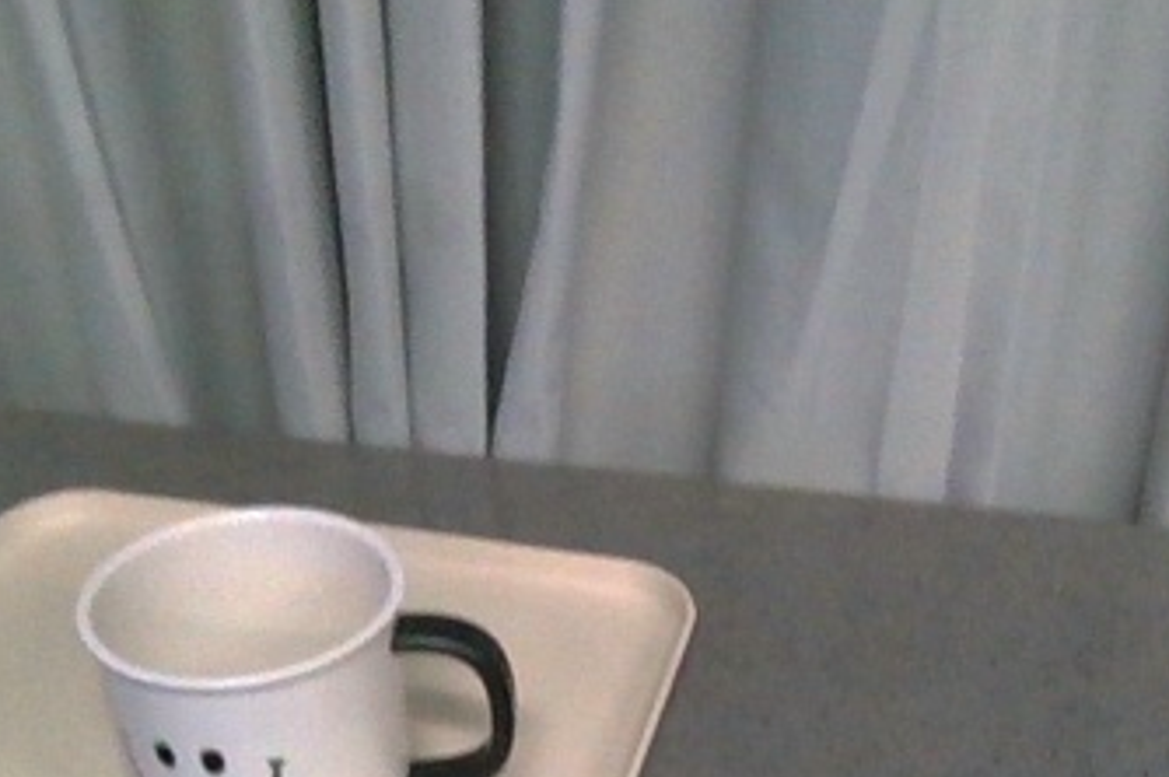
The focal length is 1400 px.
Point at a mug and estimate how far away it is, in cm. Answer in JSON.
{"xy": [246, 631], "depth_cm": 46.6}
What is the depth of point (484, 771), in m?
0.44
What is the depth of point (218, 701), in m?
0.38
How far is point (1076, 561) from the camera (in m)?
0.59
